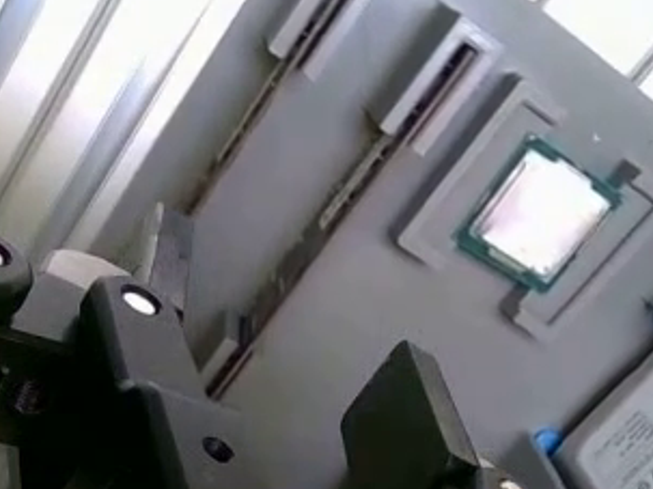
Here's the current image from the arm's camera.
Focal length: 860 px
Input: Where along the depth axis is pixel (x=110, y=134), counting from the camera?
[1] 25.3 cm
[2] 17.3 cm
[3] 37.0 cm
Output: 1
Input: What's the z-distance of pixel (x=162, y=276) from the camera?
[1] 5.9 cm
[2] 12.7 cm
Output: 2
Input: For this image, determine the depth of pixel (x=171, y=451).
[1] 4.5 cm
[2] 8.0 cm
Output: 2
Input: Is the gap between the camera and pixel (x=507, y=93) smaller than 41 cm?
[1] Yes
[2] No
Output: 1
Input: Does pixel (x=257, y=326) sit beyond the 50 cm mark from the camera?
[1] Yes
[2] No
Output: 2
